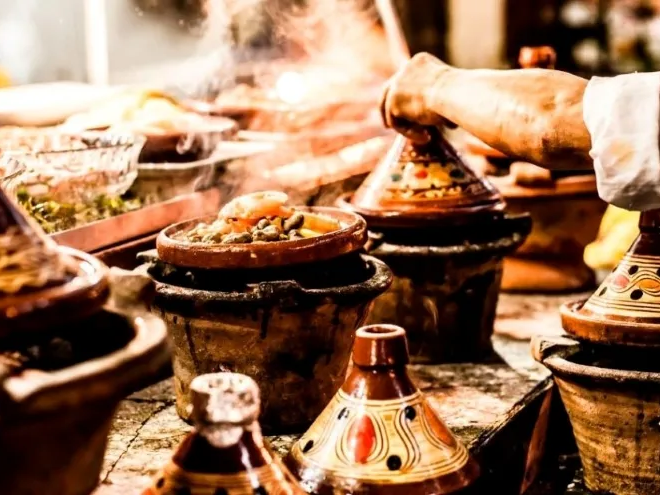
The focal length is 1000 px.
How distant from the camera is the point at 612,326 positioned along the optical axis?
2528mm

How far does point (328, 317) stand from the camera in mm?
2471

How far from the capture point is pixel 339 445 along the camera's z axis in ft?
6.53

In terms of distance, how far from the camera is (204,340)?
8.11 ft

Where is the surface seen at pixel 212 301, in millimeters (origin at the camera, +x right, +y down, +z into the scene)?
(-278, 128, 2372)

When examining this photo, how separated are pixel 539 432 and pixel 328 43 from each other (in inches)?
151

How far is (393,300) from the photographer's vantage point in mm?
3285

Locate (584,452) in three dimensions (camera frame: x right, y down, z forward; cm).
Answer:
(69, 56, 274)

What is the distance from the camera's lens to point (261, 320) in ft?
7.94

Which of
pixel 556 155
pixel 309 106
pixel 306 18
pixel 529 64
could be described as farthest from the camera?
pixel 306 18

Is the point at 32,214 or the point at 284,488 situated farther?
the point at 32,214

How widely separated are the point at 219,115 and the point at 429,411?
2873mm

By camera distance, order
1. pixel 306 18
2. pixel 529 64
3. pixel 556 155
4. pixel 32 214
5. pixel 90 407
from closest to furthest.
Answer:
pixel 90 407
pixel 556 155
pixel 32 214
pixel 529 64
pixel 306 18

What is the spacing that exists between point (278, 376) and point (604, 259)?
1.86 m

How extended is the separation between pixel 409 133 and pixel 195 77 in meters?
3.56

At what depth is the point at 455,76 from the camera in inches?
109

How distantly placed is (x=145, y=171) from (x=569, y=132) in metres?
1.78

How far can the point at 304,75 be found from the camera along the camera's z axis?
5.35 m

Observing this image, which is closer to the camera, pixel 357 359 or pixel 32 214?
pixel 357 359

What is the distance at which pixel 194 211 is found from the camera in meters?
3.50

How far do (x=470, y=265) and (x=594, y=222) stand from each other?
1.17 meters

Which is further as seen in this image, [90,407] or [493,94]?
[493,94]

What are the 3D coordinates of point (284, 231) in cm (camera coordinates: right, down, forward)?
(-11, -4, 253)
